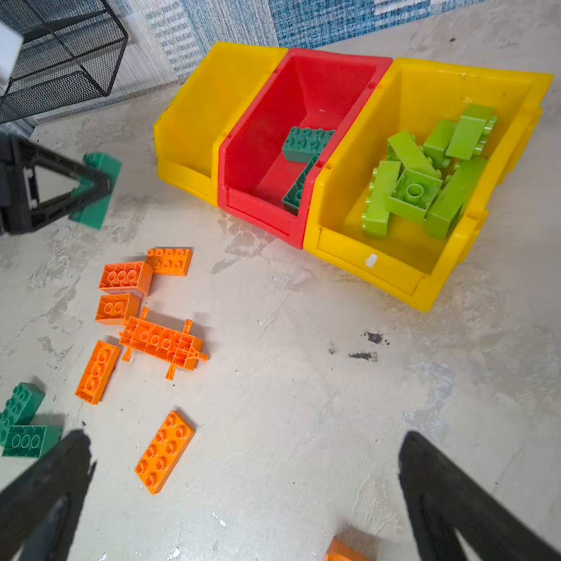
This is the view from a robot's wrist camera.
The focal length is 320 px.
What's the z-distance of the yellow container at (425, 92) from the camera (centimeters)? It's 29.0 cm away.
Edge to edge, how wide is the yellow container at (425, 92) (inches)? About 4.8 in across.
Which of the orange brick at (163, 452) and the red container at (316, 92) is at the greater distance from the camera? The farther one is the red container.
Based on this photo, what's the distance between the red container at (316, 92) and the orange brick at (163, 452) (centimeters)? About 40.3 cm apart.
